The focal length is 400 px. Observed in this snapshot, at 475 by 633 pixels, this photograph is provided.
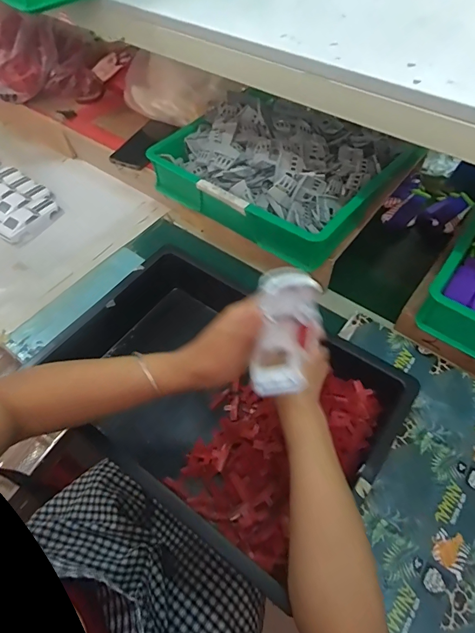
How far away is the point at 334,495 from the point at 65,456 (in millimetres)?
631

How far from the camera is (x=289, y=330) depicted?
405 millimetres

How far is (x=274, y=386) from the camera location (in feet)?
1.373

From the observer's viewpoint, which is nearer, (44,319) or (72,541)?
(72,541)

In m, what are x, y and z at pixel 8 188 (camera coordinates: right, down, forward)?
(-0.513, -0.287, 0.900)

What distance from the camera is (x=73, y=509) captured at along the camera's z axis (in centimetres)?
63.0

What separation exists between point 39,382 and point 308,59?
499 mm

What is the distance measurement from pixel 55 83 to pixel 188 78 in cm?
37.1

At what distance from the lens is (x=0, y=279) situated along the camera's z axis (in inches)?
30.25

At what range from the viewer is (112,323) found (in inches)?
24.68

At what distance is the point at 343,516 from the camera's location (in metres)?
0.374

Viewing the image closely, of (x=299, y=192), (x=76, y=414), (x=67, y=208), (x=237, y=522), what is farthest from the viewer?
(x=67, y=208)

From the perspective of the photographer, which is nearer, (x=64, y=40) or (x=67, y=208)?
(x=67, y=208)

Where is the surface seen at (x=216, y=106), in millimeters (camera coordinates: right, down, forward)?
(-40, -395, 755)

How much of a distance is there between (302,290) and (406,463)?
13.55 inches

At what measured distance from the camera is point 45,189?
0.897 metres

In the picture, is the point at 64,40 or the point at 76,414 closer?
the point at 76,414

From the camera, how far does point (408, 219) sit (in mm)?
840

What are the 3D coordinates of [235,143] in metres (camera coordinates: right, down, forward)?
(-0.004, -0.304, 0.706)

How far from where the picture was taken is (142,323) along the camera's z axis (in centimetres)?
63.6

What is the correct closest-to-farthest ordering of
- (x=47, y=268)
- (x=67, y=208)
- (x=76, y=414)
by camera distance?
(x=76, y=414) < (x=47, y=268) < (x=67, y=208)

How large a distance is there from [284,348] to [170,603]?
0.393 metres

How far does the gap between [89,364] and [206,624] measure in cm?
37.2
